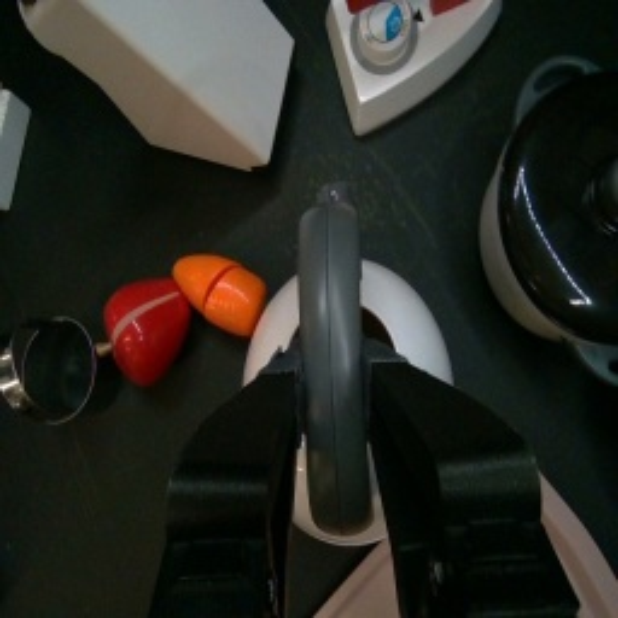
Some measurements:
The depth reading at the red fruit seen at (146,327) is 25.0 cm.
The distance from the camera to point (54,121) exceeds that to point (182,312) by 5.7 cm.
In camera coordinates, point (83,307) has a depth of 29.4 cm.
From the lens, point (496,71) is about 28.1 cm away.
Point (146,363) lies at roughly 25.0 cm from the camera.
